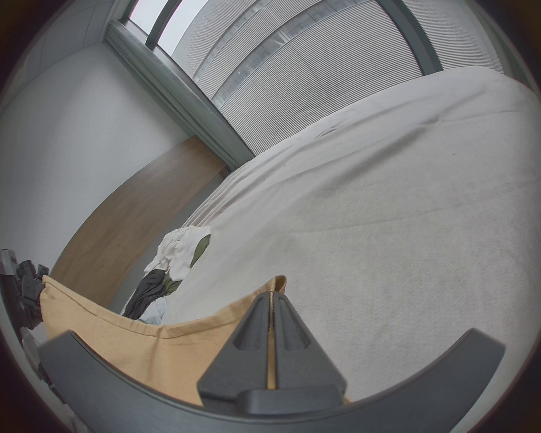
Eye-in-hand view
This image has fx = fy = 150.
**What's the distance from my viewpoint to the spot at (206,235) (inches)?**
About 13.6 inches.

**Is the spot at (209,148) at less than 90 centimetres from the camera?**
no

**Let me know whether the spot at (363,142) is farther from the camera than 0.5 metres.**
no

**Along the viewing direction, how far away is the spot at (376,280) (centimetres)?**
Looks like 7.5 centimetres.

